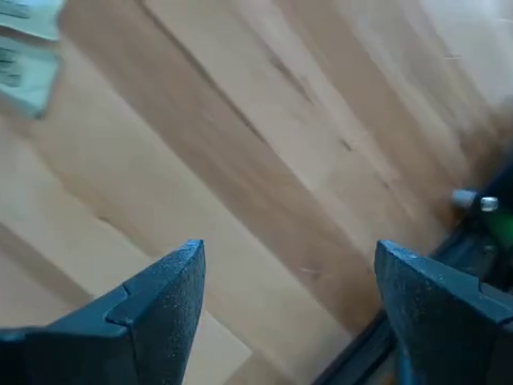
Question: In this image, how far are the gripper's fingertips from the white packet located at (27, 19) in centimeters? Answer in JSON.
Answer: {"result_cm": 17.0}

